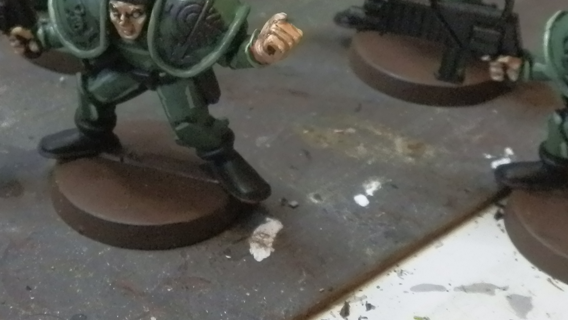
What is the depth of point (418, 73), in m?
0.182
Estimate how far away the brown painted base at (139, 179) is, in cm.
15.1
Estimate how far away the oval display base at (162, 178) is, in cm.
15.1
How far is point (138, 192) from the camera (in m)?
0.149
